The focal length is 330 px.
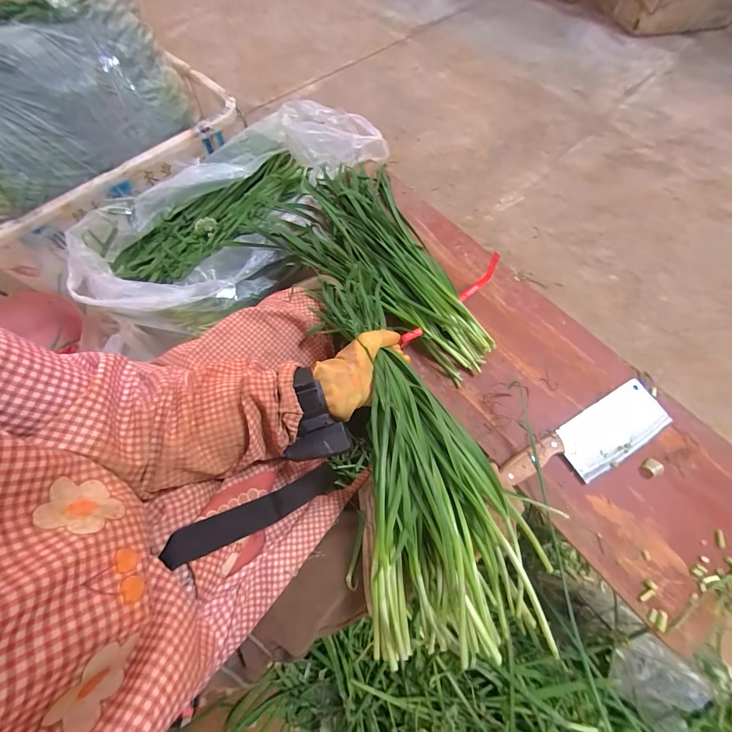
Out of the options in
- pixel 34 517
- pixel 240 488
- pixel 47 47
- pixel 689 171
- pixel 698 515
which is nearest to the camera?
pixel 34 517

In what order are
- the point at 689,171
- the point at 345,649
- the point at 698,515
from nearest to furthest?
the point at 698,515
the point at 345,649
the point at 689,171

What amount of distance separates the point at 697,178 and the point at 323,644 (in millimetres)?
1986

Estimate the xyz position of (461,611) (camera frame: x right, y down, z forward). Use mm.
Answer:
(83, 214, 287)

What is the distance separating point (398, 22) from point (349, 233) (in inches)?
82.56

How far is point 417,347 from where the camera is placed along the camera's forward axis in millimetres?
548

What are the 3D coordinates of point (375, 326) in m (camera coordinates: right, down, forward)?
(0.012, -0.053, 0.439)

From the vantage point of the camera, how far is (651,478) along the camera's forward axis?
468 millimetres

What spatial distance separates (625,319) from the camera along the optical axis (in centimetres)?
99.4

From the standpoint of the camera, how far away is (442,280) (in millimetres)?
544

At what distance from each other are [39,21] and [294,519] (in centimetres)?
115.0

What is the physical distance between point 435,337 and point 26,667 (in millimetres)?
495

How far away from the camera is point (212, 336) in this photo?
46.2 cm

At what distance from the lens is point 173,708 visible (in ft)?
0.658

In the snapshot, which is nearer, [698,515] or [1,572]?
[1,572]

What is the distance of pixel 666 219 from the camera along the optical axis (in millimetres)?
1202

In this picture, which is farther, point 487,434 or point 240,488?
point 487,434

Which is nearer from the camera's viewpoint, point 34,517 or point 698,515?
point 34,517

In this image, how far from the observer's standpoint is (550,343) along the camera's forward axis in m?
0.542

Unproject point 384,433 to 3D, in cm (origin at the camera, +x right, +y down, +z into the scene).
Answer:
(1.9, 7.2, 35.1)

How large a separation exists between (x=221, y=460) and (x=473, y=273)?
505 mm

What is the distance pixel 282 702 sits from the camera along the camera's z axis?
62.4cm

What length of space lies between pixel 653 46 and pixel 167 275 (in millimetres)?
2598
